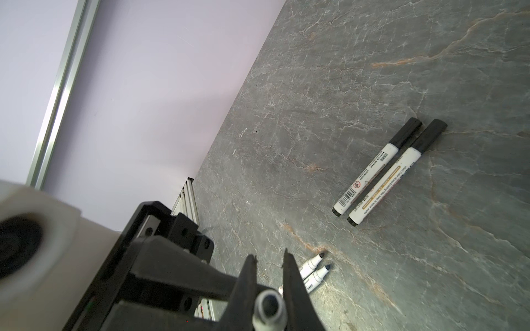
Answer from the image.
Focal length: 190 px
Q1. The black pen cap at (437, 127): how far above or below the gripper axis, as the wrist camera sees it? Answer in a sentence.
A1. In the tool frame, the up-or-down offset from the tool line to the black pen cap at (437, 127) is 0.030 m up.

Q2. The white pen at (413, 124): how far above or below the gripper axis, as the wrist camera sees it? Answer in a sentence.
A2. In the tool frame, the up-or-down offset from the tool line to the white pen at (413, 124) is 0.027 m up.

Q3. Sideways, where's the black pen cap at (437, 127) compared to the fingertips? Answer in a sentence.
A3. Compared with the fingertips, the black pen cap at (437, 127) sits off to the side by 0.173 m to the right.

Q4. What is the depth gap between the gripper fingertips and the black pen cap at (437, 127), along the approach direction only? Answer in a sentence.
A4. The forward distance from the fingertips along the gripper's axis to the black pen cap at (437, 127) is 0.118 m.

